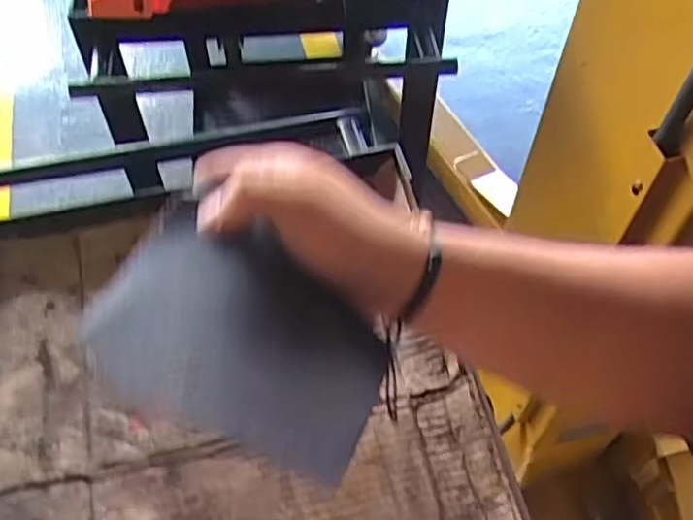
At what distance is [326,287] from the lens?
1.174 ft

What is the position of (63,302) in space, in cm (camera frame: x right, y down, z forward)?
(-25.6, 3.8, 63.9)

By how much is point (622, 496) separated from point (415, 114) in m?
0.772

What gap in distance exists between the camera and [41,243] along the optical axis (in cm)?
65.8

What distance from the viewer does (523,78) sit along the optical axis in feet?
5.908

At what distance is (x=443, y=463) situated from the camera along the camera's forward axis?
0.564 m

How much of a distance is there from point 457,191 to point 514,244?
3.648 feet

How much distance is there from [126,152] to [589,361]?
1.716ft

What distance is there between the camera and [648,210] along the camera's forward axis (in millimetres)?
683

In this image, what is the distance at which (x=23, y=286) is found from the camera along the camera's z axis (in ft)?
2.108

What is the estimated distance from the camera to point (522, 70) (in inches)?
71.69

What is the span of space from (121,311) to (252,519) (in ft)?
0.954

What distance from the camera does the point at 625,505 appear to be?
1.258 m

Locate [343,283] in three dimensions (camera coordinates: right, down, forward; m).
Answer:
(-0.002, 0.012, 0.359)

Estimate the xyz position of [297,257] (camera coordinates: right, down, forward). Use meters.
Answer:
(-0.024, -0.001, 0.349)

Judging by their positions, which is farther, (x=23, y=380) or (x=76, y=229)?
(x=76, y=229)

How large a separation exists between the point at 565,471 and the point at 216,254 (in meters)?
1.125

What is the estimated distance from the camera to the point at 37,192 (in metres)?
0.714

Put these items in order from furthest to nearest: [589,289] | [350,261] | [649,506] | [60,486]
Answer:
[649,506]
[60,486]
[589,289]
[350,261]

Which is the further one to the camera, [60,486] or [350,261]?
[60,486]

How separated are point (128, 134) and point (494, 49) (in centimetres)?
116.1

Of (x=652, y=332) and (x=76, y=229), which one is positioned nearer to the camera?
(x=652, y=332)

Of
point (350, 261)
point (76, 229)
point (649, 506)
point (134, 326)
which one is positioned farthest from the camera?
point (649, 506)
